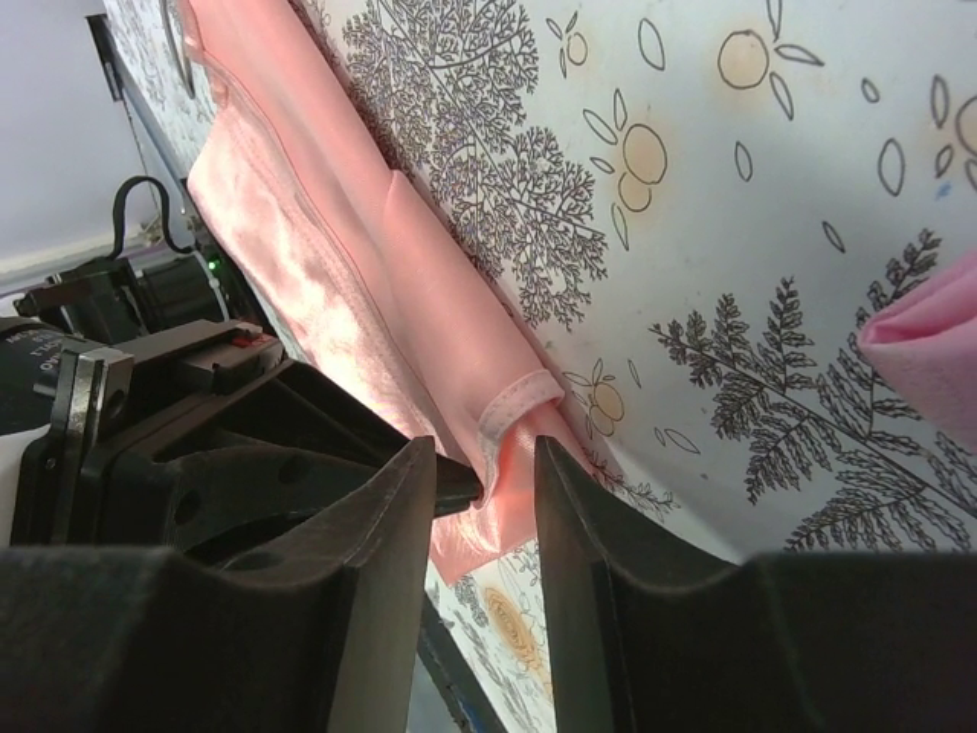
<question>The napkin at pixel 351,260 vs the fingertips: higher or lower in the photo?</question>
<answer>In the photo, the napkin at pixel 351,260 appears higher than the fingertips.</answer>
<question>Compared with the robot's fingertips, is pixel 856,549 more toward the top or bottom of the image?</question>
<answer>Pixel 856,549 is nearer the bottom of the image than the robot's fingertips.</answer>
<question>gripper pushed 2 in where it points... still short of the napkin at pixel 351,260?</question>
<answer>yes</answer>
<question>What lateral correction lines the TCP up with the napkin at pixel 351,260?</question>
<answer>Close to 2.0 in left.</answer>
